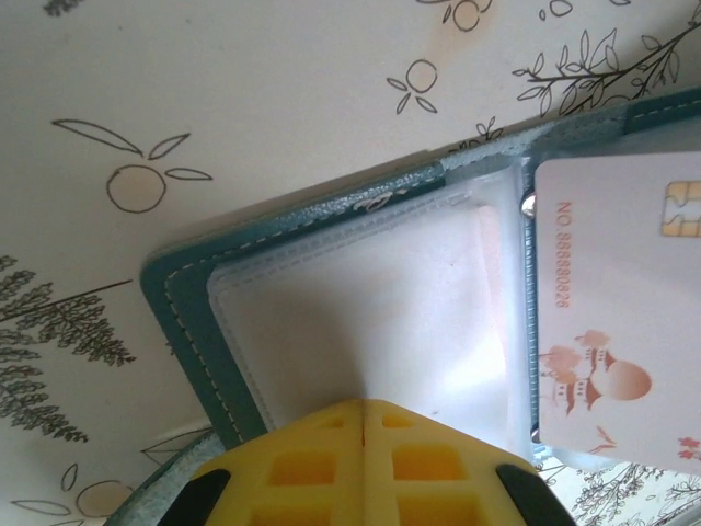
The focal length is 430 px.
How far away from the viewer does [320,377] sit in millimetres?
87

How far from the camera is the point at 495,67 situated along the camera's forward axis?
0.263 feet

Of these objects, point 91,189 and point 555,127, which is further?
point 555,127

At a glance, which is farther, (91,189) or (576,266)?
(576,266)

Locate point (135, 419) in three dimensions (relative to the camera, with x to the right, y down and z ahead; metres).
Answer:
(-0.043, 0.031, 0.084)

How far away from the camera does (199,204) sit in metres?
0.072

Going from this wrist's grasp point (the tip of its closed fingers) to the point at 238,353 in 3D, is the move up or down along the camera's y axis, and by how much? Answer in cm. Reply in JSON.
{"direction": "up", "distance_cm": 1.7}

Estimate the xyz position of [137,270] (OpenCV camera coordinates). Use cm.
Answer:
(-3.7, 0.1, 7.3)

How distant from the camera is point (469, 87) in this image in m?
0.080

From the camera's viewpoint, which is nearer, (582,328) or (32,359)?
(32,359)

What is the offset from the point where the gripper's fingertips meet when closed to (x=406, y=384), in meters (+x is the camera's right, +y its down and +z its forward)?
(0.010, -0.008, 0.000)

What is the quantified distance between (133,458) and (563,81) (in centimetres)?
11.7

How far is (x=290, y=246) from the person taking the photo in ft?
0.253

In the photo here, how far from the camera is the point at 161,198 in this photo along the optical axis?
0.229 ft

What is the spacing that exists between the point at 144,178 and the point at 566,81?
8.3 centimetres

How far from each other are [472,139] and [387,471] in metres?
0.062

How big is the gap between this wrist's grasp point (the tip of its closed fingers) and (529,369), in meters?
0.046

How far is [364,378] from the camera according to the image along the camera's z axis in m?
0.090

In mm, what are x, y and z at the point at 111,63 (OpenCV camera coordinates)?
(-35, -29, 61)

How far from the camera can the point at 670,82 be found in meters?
0.095

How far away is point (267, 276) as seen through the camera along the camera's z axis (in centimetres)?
7.7

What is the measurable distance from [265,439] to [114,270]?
0.038 meters

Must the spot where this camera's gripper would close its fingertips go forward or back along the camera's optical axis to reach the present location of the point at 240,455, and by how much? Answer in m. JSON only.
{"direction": "back", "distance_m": 0.026}

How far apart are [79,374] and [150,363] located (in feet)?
0.039

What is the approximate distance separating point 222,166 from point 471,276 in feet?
0.179
